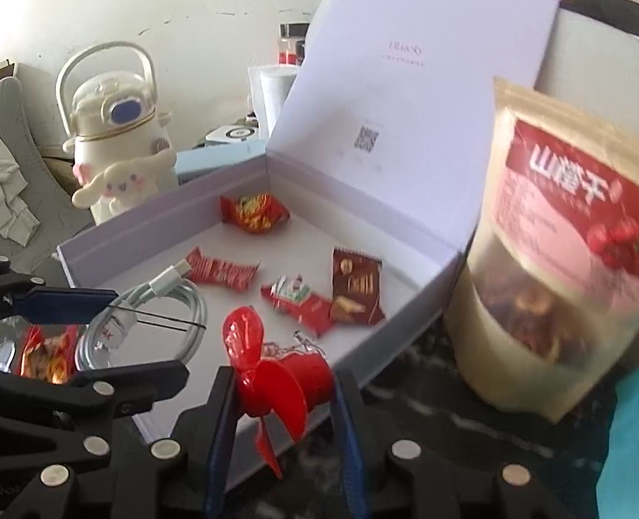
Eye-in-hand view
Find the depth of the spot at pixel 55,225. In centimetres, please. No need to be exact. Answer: 78 centimetres
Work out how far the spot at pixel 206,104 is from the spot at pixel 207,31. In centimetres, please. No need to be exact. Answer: 14 centimetres
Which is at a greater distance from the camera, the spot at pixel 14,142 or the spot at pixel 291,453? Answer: the spot at pixel 14,142
